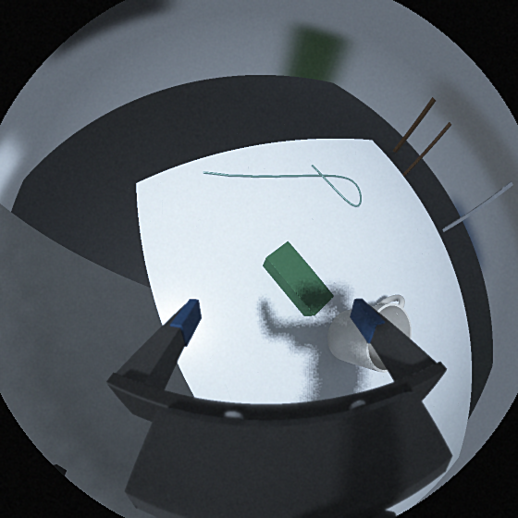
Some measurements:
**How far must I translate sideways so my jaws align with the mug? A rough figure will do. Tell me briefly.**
Approximately 10 centimeters right.

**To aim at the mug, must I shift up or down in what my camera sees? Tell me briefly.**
Down.

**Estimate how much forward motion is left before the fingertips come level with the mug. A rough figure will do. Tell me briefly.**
About 5 centimeters along the axis.

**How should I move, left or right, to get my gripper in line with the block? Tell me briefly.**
right

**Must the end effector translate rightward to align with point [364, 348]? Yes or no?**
yes

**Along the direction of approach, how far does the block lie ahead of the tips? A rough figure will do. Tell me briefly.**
About 11 centimeters, forward only.

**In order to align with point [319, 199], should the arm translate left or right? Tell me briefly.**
I'm going with right.

